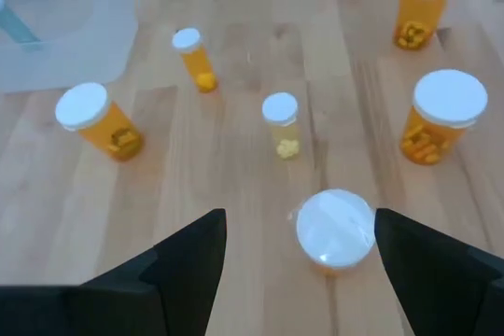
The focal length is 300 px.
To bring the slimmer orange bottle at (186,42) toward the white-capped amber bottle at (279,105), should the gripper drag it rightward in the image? Yes.
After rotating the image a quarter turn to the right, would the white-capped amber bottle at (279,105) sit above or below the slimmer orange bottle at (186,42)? Below.
